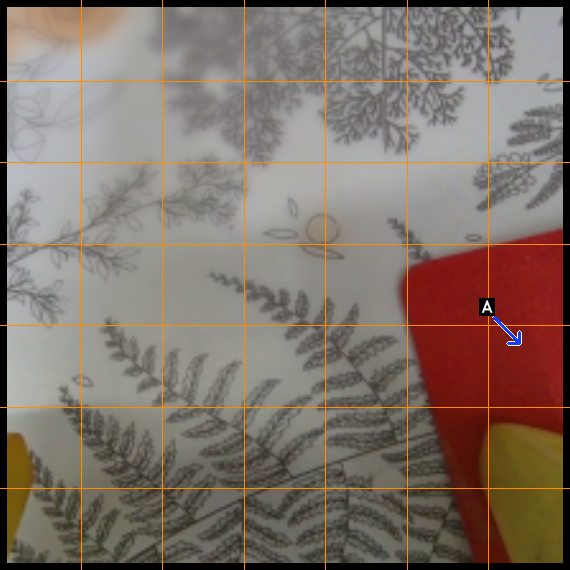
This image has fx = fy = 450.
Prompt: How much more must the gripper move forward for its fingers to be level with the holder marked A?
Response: 1.1 centimetres.

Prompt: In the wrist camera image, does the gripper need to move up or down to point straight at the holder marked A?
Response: Up.

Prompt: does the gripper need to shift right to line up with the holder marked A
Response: Yes.

